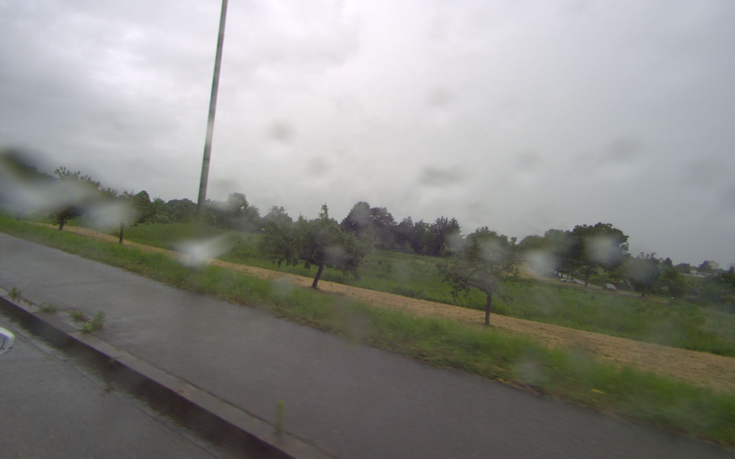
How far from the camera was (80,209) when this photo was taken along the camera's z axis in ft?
123

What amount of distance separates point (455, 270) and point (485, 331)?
3155 mm

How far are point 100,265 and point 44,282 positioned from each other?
7.08ft

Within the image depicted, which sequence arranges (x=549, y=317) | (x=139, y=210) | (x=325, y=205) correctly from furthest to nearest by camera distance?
1. (x=139, y=210)
2. (x=549, y=317)
3. (x=325, y=205)

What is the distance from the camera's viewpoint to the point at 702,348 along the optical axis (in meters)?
22.4

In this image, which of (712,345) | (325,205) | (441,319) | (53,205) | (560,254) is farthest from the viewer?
(560,254)

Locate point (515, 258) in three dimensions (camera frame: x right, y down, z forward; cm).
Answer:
(665, 83, 1712)

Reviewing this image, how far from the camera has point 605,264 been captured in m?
69.2

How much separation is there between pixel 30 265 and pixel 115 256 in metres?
1.70

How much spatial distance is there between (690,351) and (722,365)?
16.5 feet

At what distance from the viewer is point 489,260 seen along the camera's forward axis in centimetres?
1764

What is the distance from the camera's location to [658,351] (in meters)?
18.9

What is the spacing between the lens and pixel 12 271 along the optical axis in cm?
663

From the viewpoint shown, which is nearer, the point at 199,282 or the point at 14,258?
the point at 199,282

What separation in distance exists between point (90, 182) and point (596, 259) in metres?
76.7

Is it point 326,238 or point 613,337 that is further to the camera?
point 613,337

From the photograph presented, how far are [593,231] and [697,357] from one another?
204 feet

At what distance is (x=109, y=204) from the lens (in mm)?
32293

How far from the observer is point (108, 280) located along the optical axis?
668cm

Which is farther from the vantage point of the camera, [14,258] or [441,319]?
[441,319]

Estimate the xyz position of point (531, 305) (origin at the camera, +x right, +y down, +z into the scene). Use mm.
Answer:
(12065, 4730, 28054)

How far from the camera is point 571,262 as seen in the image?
73.7 m

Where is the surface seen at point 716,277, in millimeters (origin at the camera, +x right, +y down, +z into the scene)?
(71666, 7477, 78030)
